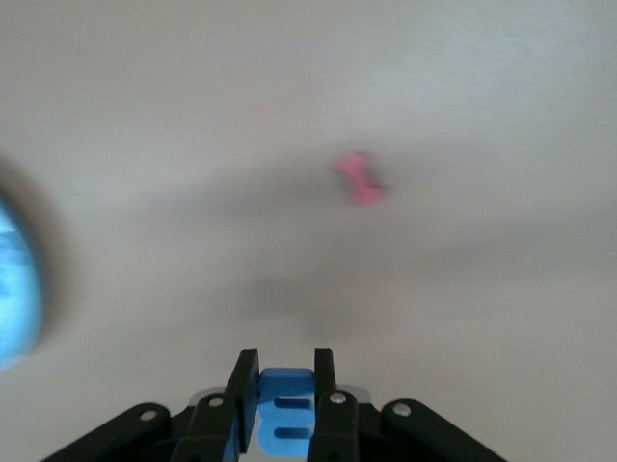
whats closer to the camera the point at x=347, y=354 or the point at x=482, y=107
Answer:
the point at x=482, y=107
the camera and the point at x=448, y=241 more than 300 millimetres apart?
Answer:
no
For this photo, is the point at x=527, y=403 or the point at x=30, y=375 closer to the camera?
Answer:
the point at x=527, y=403
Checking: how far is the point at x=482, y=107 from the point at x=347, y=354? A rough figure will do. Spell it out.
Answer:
one hundred seventy-four millimetres
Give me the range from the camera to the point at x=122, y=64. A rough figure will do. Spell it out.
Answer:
two hundred twenty-five millimetres
